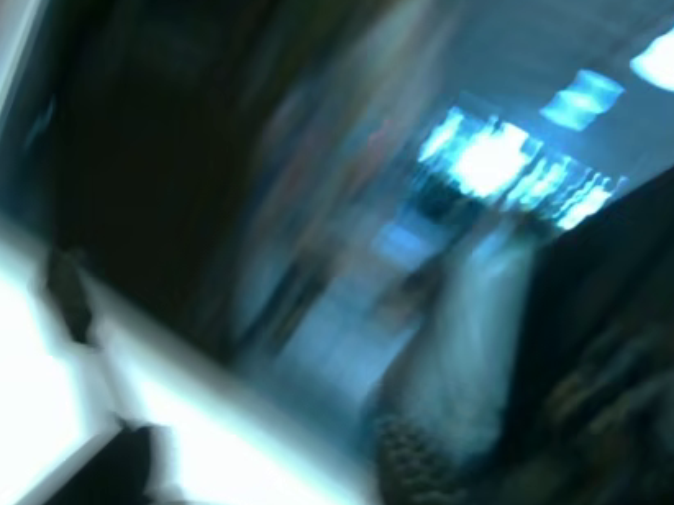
How long would a straight line from the point at (x=30, y=414) to the point at (x=25, y=343) be?
(A) 7 centimeters
(B) 11 centimeters
-> (A) 7 centimeters
How long would a straight line from the point at (x=0, y=286) to the point at (x=9, y=332) be?
(A) 16 centimeters
(B) 8 centimeters
(C) 4 centimeters
(D) 2 centimeters
-> (C) 4 centimeters
Need depth of the point at (x=30, y=414) from the camera.
(A) 93 centimeters
(B) 45 centimeters
-> (B) 45 centimeters
What depth would a depth sensor at the camera report for the point at (x=25, y=343)?
(A) 89 centimeters
(B) 31 centimeters
(C) 63 centimeters
(D) 44 centimeters
-> (D) 44 centimeters
What distance separates the point at (x=0, y=286) from the camera?
(A) 90 centimeters
(B) 379 centimeters
(C) 44 centimeters
(D) 184 centimeters
-> (C) 44 centimeters
